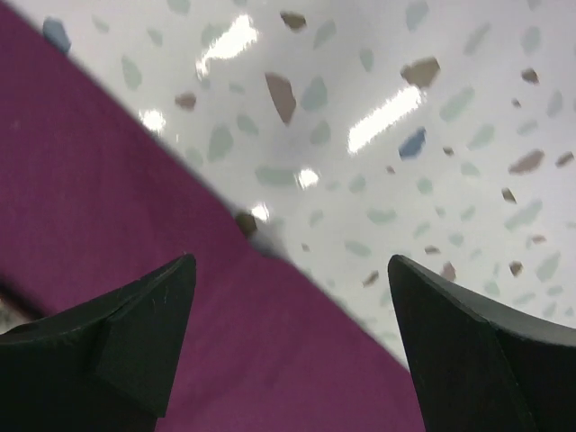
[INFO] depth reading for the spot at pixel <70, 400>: 6.8 cm
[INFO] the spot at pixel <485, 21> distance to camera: 17.3 cm
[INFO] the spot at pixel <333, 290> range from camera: 25.1 cm
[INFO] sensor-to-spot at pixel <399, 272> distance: 13.8 cm
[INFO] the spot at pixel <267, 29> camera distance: 17.1 cm
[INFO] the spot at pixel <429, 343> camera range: 10.7 cm
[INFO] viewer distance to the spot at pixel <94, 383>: 7.5 cm
